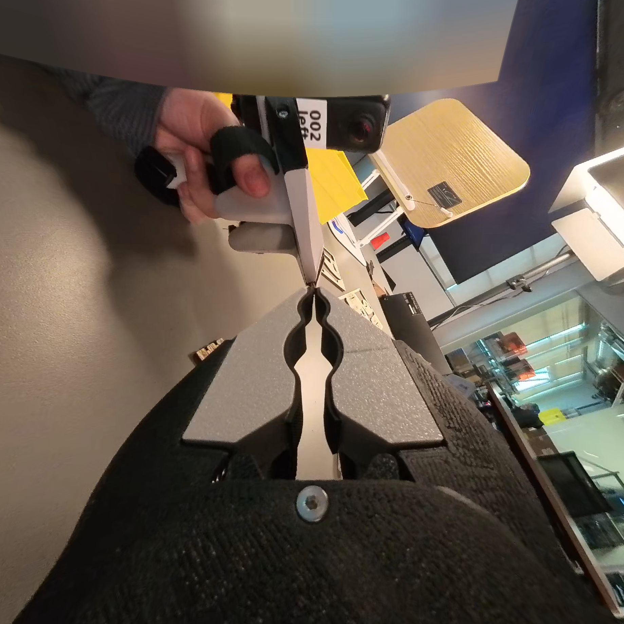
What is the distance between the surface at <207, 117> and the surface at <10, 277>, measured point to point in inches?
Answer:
It comes to 5.6 inches.
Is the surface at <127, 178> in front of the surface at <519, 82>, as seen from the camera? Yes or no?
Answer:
Yes
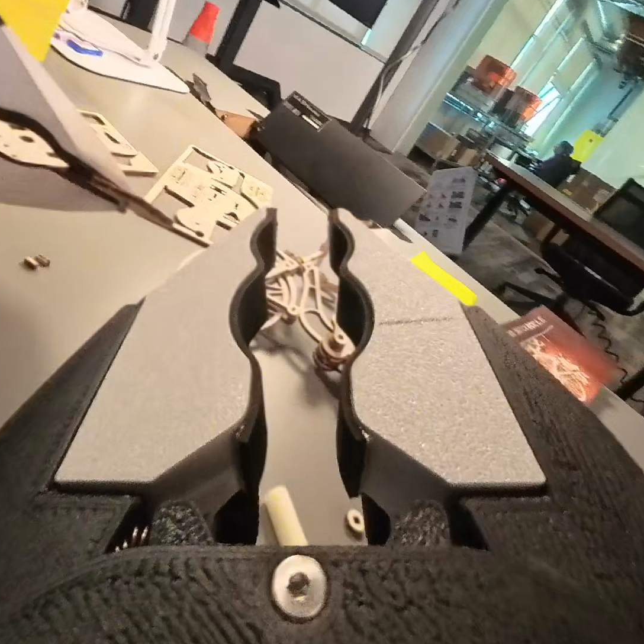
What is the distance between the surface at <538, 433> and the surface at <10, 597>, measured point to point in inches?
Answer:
It comes to 2.8 inches.
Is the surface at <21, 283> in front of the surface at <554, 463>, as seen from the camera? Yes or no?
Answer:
No
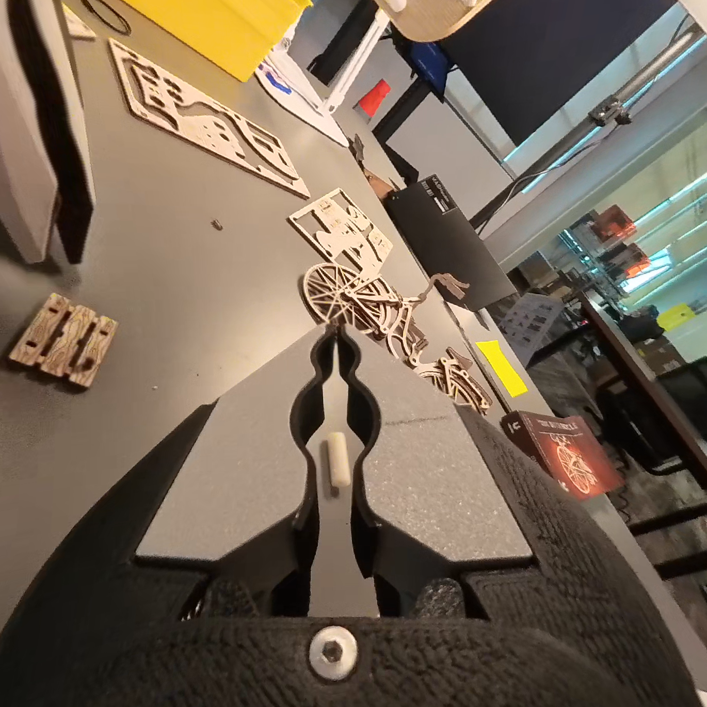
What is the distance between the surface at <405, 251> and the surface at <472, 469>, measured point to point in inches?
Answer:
It comes to 18.8 inches.
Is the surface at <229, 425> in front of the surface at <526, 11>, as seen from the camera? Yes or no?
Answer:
Yes
